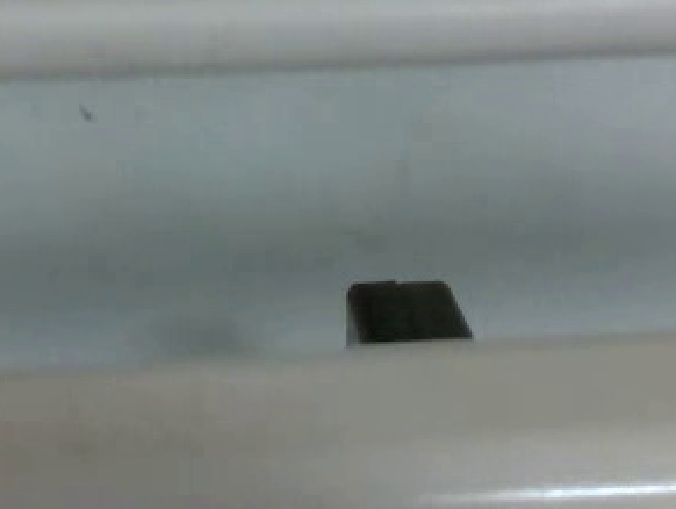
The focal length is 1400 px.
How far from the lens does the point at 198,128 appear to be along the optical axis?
9.44 inches

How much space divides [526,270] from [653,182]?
28 millimetres

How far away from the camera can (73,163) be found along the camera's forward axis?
23.5 centimetres

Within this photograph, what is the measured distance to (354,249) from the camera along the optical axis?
0.250 metres

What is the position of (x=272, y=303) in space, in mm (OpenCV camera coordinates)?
(-11, 9, 248)

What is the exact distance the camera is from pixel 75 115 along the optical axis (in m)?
0.234

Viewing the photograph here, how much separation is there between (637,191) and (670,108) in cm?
1.6

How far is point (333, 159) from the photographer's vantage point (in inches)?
9.73

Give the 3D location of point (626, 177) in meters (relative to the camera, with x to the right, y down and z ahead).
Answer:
(0.052, -0.014, 0.262)

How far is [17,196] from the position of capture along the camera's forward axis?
23.4 centimetres

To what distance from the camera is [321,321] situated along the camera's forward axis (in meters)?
0.250

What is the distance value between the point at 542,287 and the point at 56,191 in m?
0.092

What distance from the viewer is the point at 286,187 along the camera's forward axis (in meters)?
0.246

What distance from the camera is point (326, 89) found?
0.245m

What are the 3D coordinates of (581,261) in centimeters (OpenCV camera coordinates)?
(4.4, 0.1, 26.5)

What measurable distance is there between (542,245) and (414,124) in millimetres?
35

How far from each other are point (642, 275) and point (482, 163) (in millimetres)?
38
